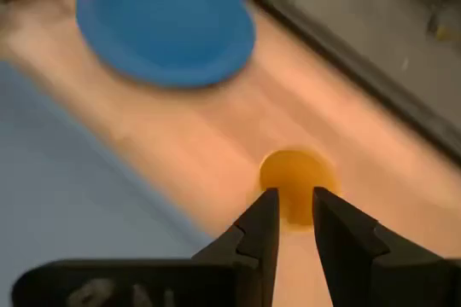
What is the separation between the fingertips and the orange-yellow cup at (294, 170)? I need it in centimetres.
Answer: around 18.7 centimetres
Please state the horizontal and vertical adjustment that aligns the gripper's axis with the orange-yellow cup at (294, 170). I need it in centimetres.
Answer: right by 1.3 centimetres; down by 6.4 centimetres
